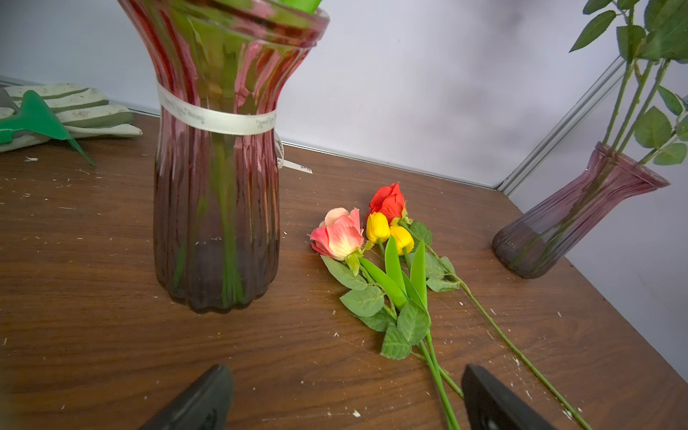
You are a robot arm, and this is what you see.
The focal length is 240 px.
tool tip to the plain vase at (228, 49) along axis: 0.06m
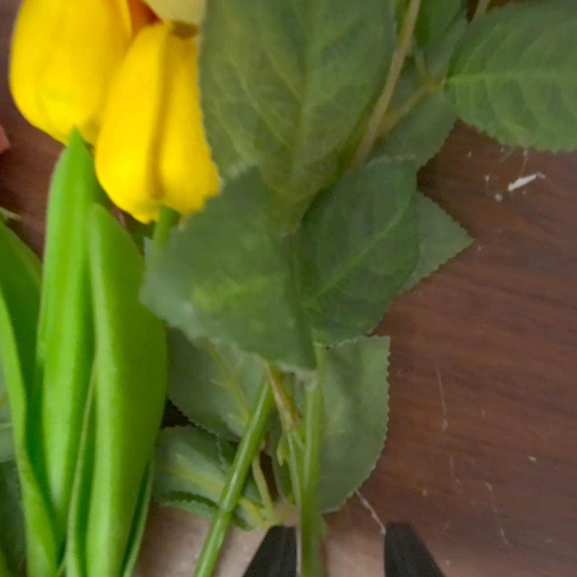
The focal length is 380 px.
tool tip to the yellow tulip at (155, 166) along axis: 0.03m
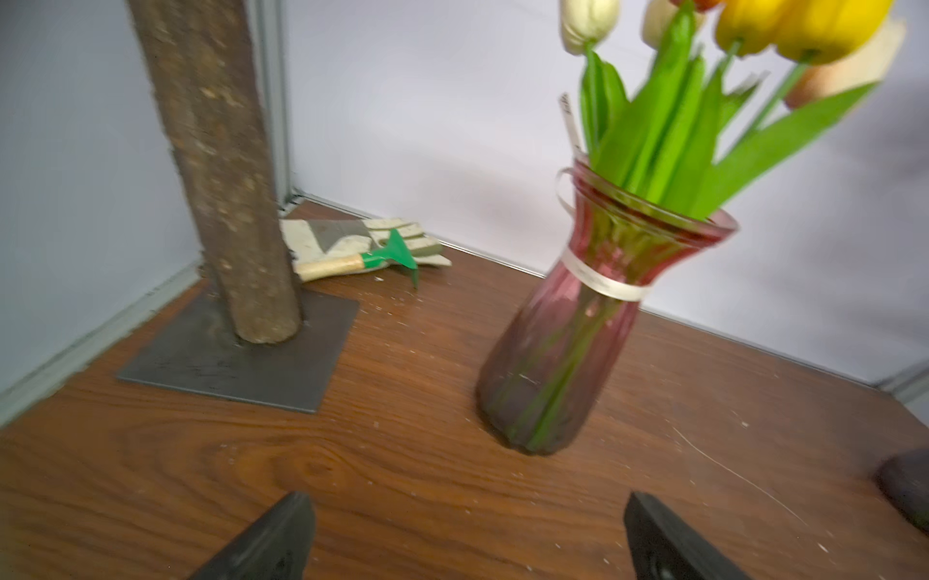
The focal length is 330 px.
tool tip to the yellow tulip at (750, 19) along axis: 0.14m
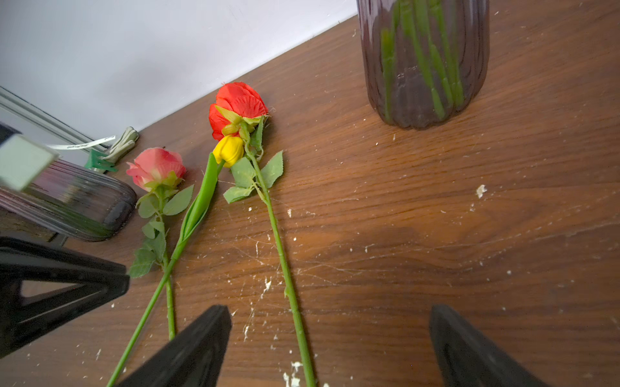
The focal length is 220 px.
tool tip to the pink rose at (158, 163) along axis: 0.25m
